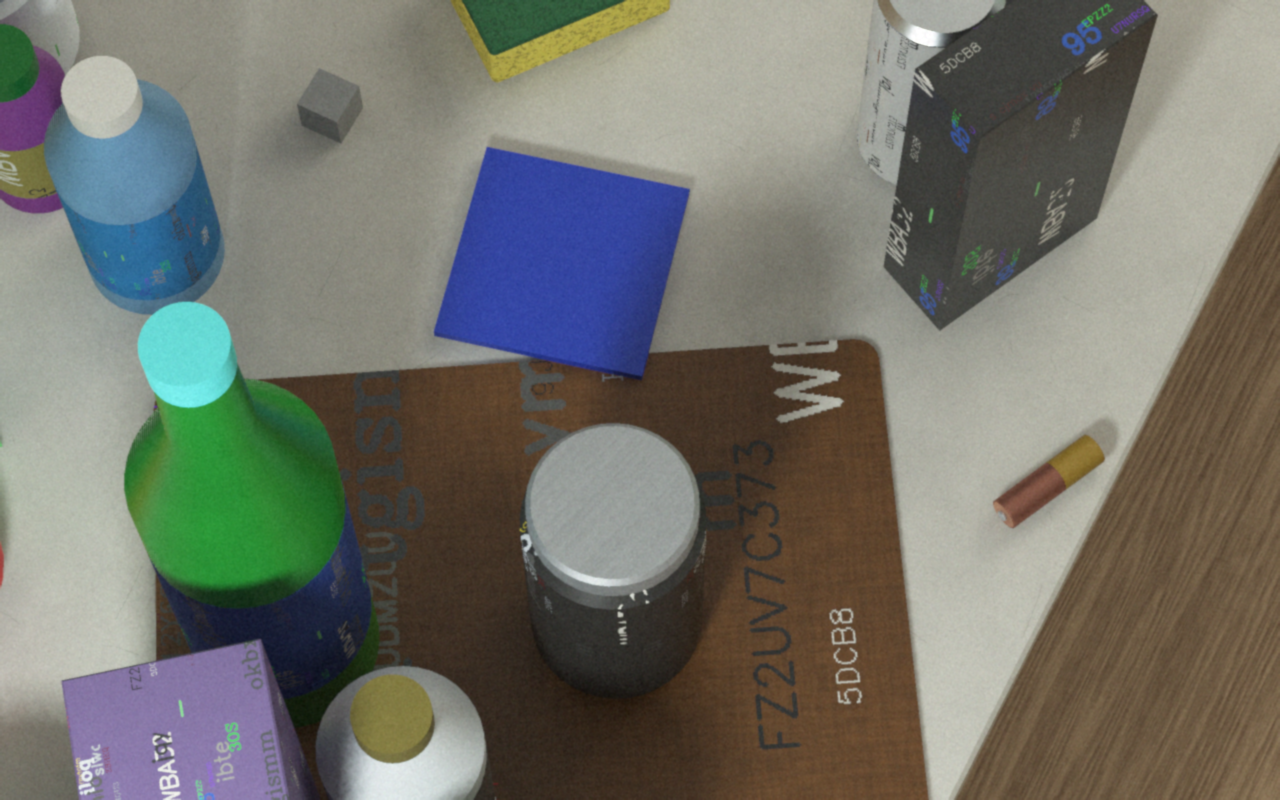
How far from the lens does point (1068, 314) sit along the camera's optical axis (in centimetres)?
131.7

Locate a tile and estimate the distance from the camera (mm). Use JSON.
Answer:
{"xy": [562, 263], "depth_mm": 1320}

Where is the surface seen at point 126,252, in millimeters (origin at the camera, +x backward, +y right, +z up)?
(-1262, -213, 61)

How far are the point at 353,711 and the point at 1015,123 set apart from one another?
0.34 m

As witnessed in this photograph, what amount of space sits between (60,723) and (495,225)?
0.28 meters

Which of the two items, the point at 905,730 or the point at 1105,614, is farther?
the point at 1105,614

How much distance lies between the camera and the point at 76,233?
127.0 cm

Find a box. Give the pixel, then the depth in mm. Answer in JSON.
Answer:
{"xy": [1011, 145], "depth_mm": 1181}

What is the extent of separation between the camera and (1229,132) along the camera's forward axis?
135.2 centimetres

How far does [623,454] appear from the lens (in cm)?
114.1

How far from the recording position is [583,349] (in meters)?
1.30

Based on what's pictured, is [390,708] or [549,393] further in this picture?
[549,393]

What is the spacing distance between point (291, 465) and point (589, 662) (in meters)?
0.19

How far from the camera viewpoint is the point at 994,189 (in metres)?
1.21

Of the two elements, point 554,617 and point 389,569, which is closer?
point 554,617

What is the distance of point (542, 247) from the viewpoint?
1323 millimetres

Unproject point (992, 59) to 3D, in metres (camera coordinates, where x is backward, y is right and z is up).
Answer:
(-1.164, 0.135, 0.131)

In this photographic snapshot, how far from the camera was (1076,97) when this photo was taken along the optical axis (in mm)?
1186

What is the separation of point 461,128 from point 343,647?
0.901ft
